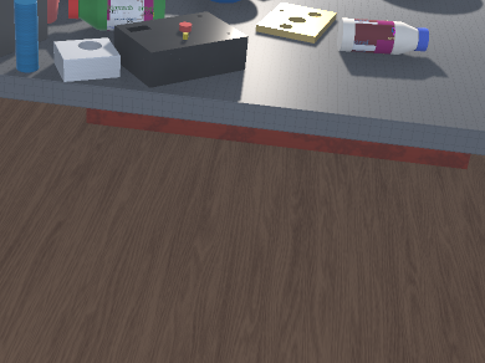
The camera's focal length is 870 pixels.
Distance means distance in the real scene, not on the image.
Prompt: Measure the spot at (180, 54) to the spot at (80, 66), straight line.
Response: 11.8 centimetres

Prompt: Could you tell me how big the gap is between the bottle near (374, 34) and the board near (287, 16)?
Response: 2.7 centimetres

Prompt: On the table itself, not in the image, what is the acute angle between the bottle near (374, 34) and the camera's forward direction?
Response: 86 deg

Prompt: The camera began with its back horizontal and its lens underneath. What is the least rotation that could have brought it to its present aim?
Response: 60 deg

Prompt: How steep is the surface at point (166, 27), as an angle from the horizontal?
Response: 0 deg

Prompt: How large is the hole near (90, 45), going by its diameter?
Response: 2.9 centimetres

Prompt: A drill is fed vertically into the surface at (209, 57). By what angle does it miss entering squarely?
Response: 90 deg

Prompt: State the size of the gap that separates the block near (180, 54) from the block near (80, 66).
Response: 0.7 centimetres

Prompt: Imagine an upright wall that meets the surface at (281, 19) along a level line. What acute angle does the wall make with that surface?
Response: 87 deg

